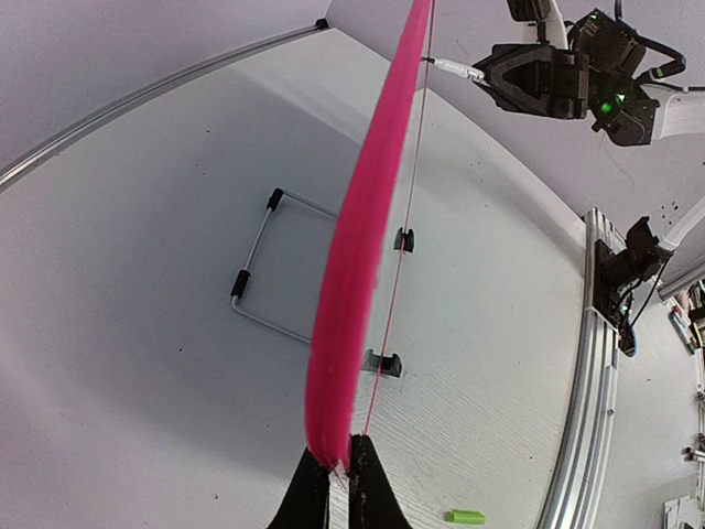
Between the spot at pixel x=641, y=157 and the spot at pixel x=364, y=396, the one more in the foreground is the spot at pixel x=364, y=396.
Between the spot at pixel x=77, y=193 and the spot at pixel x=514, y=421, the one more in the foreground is the spot at pixel x=77, y=193.
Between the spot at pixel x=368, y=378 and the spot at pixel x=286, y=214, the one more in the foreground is the spot at pixel x=368, y=378.
